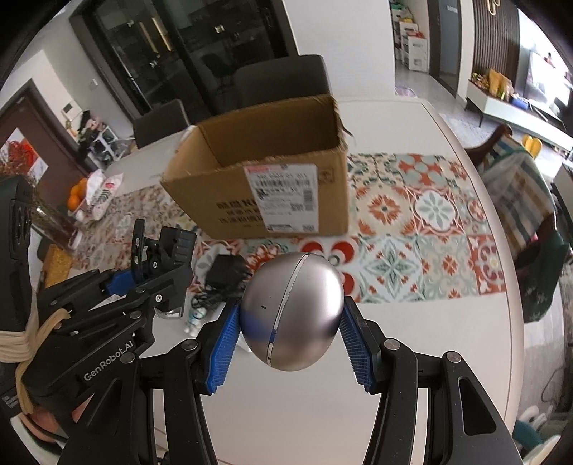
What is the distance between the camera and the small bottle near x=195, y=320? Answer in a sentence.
That's 28.8 cm.
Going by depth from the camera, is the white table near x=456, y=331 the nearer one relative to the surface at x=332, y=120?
Yes
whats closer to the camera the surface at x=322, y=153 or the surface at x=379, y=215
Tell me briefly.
The surface at x=322, y=153, by the look of it.
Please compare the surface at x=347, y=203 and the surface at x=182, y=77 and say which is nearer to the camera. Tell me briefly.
The surface at x=347, y=203.
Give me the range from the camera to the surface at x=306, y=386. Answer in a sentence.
I'd say 23.2 cm.
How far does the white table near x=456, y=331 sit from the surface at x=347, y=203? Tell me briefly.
Somewhere around 22.5 cm.
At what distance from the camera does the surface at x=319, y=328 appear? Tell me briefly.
9.5 cm.
